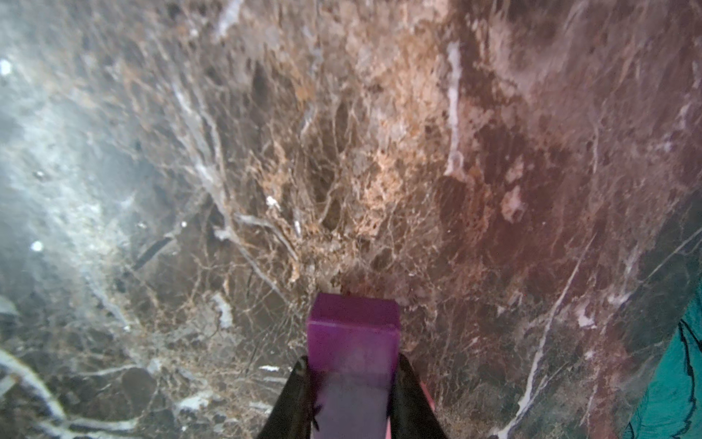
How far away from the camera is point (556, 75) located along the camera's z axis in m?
0.096

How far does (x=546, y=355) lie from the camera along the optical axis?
0.161 meters

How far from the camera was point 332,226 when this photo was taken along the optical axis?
3.79 inches

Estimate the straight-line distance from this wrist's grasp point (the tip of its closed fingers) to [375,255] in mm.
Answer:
41

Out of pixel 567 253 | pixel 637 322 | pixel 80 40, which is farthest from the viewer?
pixel 637 322

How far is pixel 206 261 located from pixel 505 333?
0.527 feet

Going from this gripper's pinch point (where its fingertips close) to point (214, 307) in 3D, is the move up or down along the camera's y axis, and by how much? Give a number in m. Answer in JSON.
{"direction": "up", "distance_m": 0.020}

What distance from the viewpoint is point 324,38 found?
0.246ft

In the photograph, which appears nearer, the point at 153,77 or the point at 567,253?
the point at 153,77

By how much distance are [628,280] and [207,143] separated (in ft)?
0.787

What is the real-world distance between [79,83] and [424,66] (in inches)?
3.98

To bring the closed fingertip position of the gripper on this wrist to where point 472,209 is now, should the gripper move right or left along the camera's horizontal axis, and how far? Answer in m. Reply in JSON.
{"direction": "right", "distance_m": 0.054}

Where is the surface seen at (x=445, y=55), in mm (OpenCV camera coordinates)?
(33, -54, 84)

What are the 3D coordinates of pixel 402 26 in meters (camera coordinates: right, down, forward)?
(0.017, -0.059, 0.079)

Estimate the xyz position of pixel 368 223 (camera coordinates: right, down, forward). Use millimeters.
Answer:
(8, -1, 99)

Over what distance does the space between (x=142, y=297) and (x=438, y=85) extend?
5.04 inches

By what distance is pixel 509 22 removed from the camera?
86 mm

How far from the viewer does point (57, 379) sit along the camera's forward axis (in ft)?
0.301

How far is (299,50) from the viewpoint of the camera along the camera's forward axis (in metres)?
0.075

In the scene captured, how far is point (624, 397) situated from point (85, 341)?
369mm

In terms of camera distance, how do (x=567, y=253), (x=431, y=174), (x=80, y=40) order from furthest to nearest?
(x=567, y=253) > (x=431, y=174) > (x=80, y=40)

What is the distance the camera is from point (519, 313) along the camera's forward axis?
14.0 centimetres

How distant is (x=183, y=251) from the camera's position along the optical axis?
0.087m

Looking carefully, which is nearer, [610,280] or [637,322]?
[610,280]

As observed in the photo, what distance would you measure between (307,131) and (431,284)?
8.5cm

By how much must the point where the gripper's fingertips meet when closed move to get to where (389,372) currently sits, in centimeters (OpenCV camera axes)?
(1.3, -0.6, -1.5)
